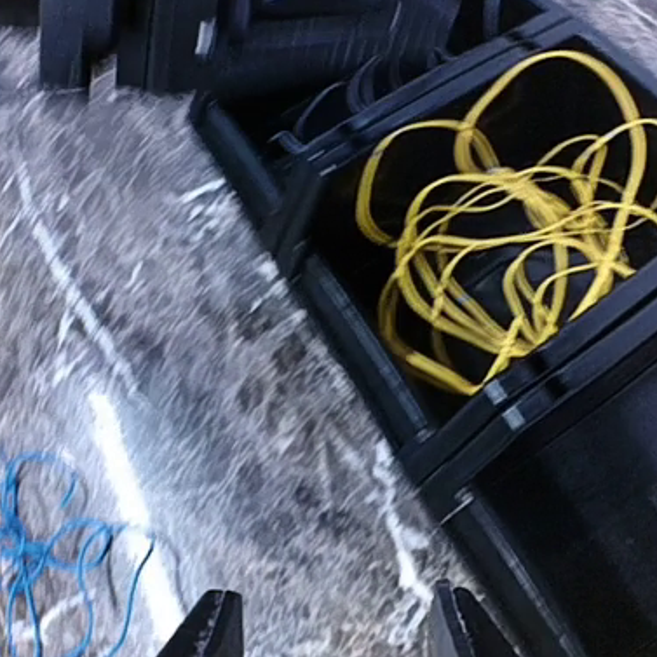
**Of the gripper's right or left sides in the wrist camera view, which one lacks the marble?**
right

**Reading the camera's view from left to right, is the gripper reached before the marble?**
no

